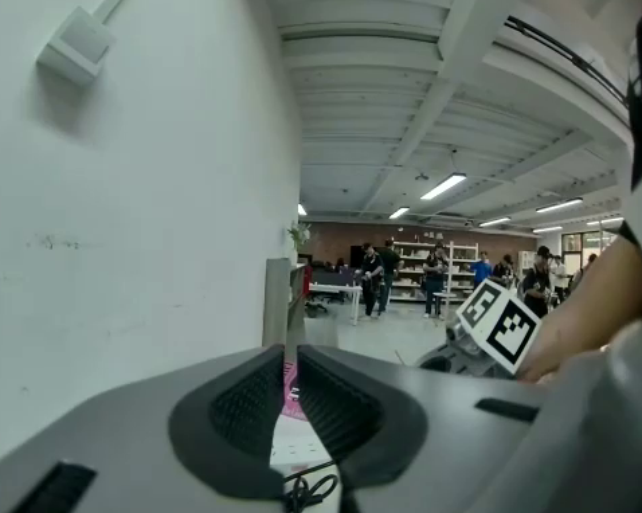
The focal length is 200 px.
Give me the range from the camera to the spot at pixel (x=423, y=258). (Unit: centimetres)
471.2 cm
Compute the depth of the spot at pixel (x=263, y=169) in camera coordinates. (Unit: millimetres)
936 mm
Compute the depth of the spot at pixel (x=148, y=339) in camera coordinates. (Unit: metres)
0.300 m
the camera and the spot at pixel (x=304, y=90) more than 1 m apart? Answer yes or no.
yes
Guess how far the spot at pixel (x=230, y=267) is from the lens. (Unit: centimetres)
66.5 cm
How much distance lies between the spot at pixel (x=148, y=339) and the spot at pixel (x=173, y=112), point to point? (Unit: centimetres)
48.8 cm
